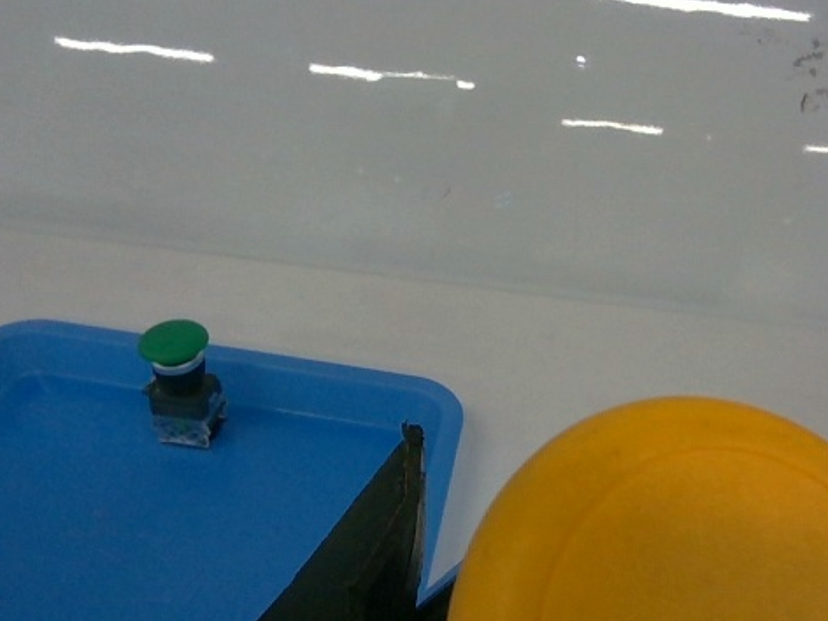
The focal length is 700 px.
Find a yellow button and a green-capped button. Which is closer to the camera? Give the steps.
Yellow button: pixel (690, 555), depth ≈ 6.6 cm
Green-capped button: pixel (172, 342), depth ≈ 40.3 cm
Depths: 6.6 < 40.3
Closer: yellow button
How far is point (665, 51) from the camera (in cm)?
58.5
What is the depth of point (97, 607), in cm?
35.1
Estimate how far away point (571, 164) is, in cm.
61.4
